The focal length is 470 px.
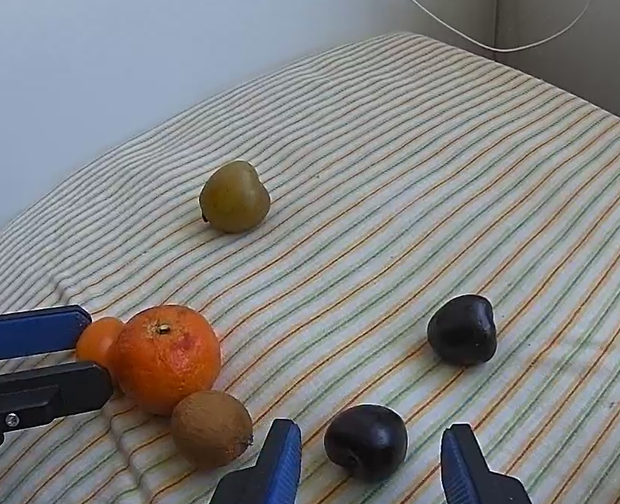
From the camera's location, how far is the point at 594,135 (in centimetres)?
24.5

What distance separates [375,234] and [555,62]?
356 millimetres

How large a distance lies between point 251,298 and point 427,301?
7.2cm

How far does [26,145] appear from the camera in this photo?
0.901 feet

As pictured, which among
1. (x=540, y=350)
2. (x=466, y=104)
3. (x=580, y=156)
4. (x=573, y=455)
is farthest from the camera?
(x=466, y=104)

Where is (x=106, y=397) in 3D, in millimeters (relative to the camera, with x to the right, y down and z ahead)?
(-74, 49, 151)

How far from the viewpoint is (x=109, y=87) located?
293mm

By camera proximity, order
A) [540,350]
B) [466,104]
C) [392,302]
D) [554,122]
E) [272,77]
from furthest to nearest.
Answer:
1. [272,77]
2. [466,104]
3. [554,122]
4. [392,302]
5. [540,350]

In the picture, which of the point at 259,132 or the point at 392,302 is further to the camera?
the point at 259,132

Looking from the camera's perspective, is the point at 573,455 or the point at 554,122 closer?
the point at 573,455

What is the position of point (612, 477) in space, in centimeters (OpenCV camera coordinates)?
(9.8, 7.1, 11.5)

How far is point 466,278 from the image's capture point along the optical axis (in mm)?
185

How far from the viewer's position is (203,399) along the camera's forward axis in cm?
13.9

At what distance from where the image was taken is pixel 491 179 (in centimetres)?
22.7

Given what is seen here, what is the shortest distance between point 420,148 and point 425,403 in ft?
0.50

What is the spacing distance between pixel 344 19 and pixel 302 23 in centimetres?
4.3

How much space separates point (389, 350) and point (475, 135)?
15.2cm

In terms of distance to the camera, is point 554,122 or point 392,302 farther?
point 554,122

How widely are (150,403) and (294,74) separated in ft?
0.90

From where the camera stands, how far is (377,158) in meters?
0.25

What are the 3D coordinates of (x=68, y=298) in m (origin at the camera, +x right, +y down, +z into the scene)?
(-0.119, 0.019, 0.207)

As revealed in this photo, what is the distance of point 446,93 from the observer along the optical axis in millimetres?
296

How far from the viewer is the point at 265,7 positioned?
328mm
